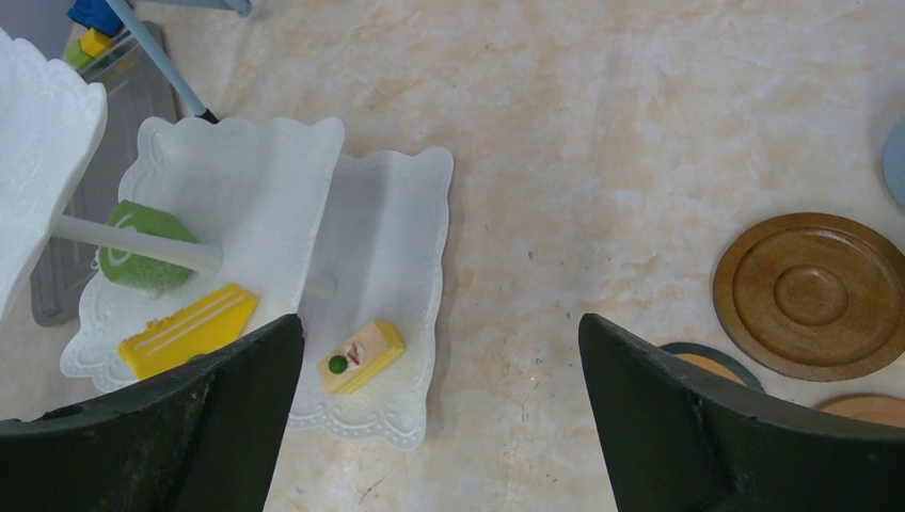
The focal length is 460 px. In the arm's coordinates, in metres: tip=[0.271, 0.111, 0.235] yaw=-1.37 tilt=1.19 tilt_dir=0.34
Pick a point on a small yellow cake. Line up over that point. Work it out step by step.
Small yellow cake: at (371, 349)
Going straight down, the gripper lands at: (544, 367)
Error right in the picture ≈ -0.127 m
Error up in the picture ≈ 0.015 m
Picture right, in the arm's axes = (cos(yaw), sin(yaw)) = (cos(-1.37), sin(-1.37)) = (0.199, -0.980)
Picture up, in the arm's axes = (-sin(yaw), cos(yaw)) = (0.980, 0.199)
Move = error right * picture right + error up * picture up = -0.127 * (0.199, -0.980) + 0.015 * (0.980, 0.199) = (-0.011, 0.127) m
New position = tip + move = (0.271, 0.111) + (-0.011, 0.127) = (0.260, 0.238) m
Length of the move = sqrt((-0.011)^2 + 0.127^2) = 0.127 m
Lined up before the move (within 0.02 m)? 0.127 >= 0.02, so no
